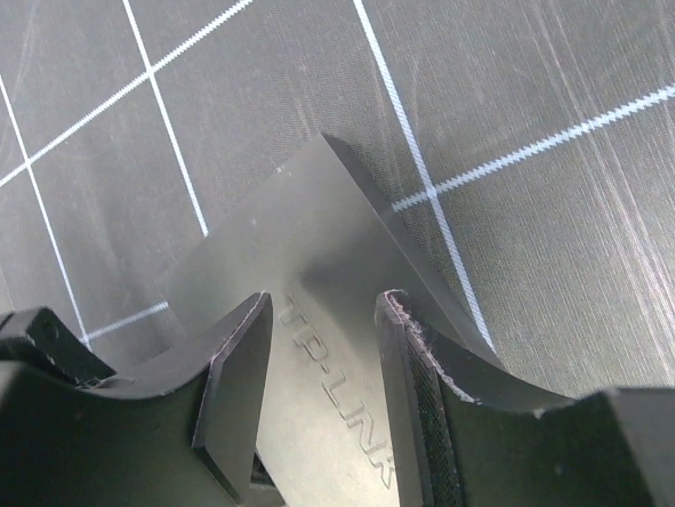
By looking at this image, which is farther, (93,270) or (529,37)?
(93,270)

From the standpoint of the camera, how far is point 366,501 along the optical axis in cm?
16.3

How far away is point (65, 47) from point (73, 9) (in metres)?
0.019

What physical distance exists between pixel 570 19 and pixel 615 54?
0.018 metres

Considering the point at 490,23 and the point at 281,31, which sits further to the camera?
the point at 281,31

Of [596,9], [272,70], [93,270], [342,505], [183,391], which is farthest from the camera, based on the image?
[93,270]

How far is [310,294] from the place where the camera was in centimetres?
16.4

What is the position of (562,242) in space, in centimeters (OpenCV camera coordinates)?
(7.7, -0.4, 15.3)

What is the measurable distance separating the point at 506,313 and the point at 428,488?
3.76 inches

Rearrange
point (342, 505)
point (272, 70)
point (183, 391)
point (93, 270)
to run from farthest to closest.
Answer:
point (93, 270), point (272, 70), point (342, 505), point (183, 391)

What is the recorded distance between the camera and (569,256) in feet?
0.501

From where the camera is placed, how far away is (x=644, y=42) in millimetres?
139

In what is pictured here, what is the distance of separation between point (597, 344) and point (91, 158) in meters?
0.249

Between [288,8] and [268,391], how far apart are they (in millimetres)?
156

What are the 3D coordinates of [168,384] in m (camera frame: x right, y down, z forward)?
(-0.028, 0.022, 0.074)

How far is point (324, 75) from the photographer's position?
0.181 m

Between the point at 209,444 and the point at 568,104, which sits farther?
the point at 568,104

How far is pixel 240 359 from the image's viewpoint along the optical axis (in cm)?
10.0

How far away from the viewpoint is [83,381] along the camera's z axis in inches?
6.61

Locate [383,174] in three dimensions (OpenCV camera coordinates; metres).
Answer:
(0.018, -0.031, 0.175)

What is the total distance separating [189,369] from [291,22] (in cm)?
15.5

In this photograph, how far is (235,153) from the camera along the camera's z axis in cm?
20.0

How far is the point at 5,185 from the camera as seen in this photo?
26.5cm
